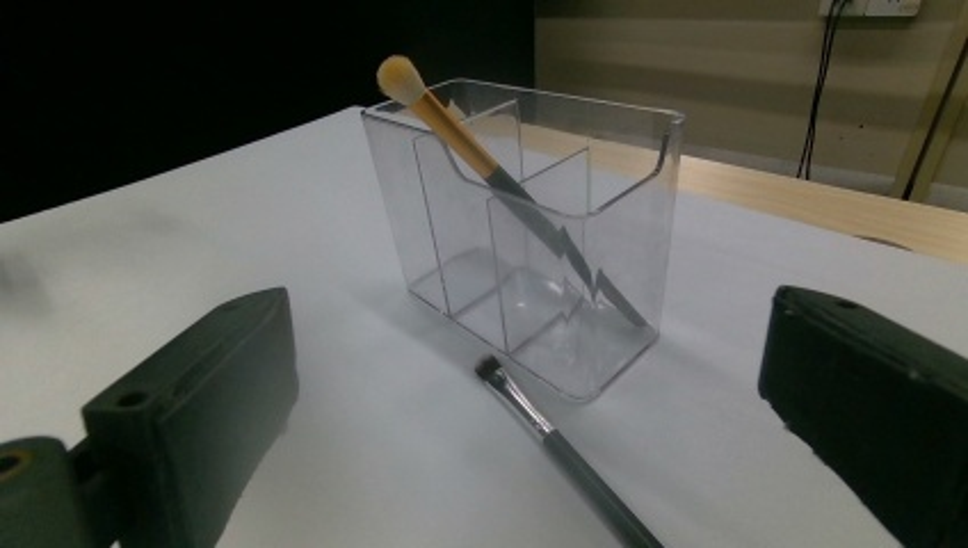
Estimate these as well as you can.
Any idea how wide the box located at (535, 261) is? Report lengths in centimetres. 12.9 cm
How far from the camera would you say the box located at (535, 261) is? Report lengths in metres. 0.172 m
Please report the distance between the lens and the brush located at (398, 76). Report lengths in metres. 0.147 m
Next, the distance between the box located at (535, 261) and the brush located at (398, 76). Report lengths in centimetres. 7.4 cm
